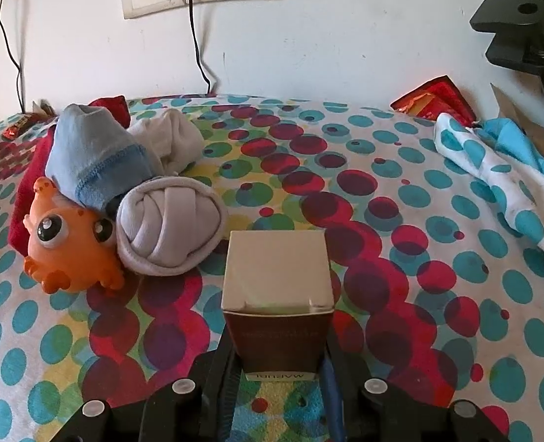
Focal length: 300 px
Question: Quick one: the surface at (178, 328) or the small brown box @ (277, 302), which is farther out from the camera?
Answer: surface at (178, 328)

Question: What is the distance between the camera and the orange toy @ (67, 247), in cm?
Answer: 11.9

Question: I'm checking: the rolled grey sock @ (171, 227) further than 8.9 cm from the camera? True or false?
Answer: true

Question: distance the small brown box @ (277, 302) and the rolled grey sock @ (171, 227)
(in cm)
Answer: 7.6

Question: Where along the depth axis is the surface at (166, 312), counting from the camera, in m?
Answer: 0.137

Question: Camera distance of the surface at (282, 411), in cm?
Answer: 10.2

